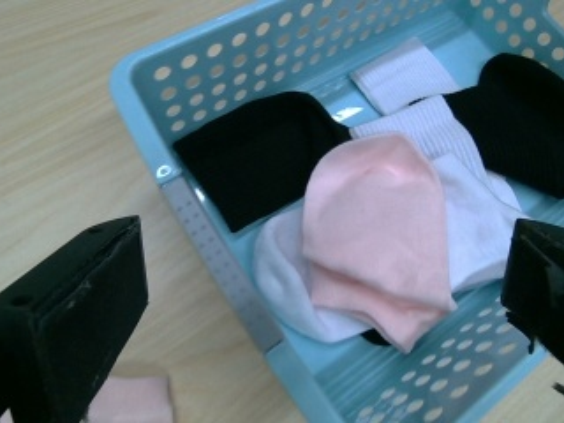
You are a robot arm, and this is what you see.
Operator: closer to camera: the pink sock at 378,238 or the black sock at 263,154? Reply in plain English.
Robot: Looks like the pink sock.
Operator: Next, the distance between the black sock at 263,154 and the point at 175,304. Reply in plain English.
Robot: Around 11 cm.
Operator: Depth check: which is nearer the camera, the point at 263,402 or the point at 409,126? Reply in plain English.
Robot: The point at 263,402 is nearer.
